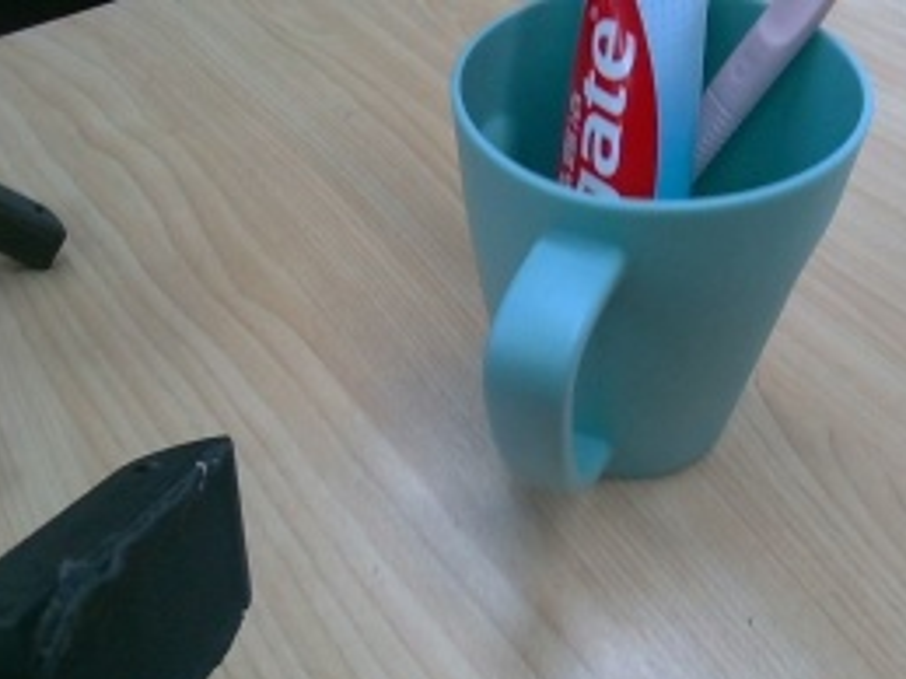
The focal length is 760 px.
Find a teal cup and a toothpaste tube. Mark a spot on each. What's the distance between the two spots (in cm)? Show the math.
Teal cup: at (634, 288), depth ≈ 14.8 cm
Toothpaste tube: at (634, 68), depth ≈ 15.2 cm
Difference across the image ≈ 4.5 cm
Depth difference = 15.2 - 14.8 = 0.4 cm
Total distance = sqrt(difference across the image^2 + depth difference^2) = sqrt(4.5^2 + 0.4^2) = 4.5 cm
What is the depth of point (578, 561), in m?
0.200
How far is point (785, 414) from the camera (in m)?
0.227
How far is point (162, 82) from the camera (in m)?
0.356
